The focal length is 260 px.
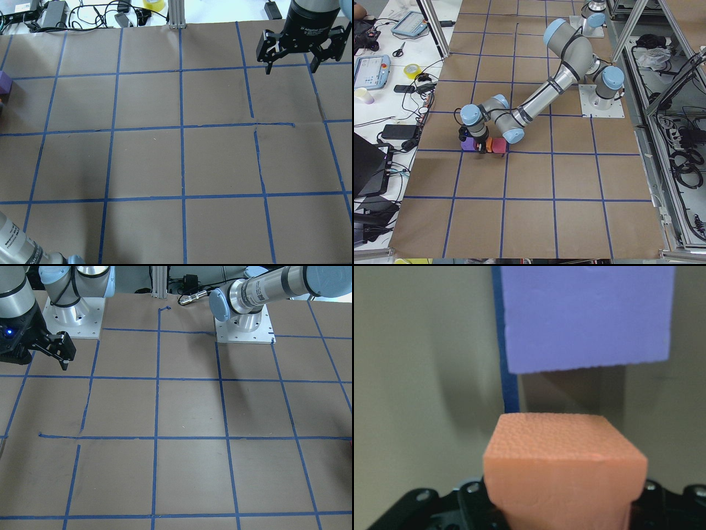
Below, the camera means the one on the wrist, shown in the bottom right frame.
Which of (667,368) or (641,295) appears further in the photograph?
(667,368)

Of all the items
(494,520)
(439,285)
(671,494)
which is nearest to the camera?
(494,520)

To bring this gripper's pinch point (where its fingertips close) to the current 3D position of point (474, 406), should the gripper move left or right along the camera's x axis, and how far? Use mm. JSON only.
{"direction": "left", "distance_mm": 50}

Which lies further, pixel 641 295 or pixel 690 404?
pixel 690 404

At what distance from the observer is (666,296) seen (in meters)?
0.089

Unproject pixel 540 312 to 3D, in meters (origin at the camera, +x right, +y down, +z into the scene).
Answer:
(0.002, -0.030, 0.090)

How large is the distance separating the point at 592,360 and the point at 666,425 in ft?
0.339

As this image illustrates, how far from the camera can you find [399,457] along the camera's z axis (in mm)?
175

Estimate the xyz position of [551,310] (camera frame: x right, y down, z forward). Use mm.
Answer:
(6, -30, 90)

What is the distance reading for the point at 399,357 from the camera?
0.512ft

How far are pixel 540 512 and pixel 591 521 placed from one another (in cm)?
2.1

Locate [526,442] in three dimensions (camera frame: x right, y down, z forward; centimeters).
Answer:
(-0.3, 1.9, 10.8)

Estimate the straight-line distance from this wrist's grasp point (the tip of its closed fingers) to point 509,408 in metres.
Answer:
0.042

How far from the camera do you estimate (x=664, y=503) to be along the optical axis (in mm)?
97

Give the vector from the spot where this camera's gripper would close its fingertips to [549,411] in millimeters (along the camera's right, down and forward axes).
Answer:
(-2, -30, 6)

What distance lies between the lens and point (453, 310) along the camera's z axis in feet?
0.487

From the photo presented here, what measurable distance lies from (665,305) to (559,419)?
7.6 centimetres

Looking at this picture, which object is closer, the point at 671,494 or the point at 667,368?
the point at 671,494

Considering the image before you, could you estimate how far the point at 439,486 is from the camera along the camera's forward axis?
0.596 ft

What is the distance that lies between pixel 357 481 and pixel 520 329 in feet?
0.564

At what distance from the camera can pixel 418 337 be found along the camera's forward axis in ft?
0.501

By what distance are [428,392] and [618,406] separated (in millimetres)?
121

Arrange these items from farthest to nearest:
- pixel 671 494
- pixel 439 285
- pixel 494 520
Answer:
1. pixel 439 285
2. pixel 671 494
3. pixel 494 520

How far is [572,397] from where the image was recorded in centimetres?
16.2

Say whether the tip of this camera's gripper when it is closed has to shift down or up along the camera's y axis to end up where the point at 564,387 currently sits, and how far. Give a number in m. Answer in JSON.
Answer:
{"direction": "up", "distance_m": 0.044}

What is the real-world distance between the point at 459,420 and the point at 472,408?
0.012 m

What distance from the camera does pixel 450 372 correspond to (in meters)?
0.159
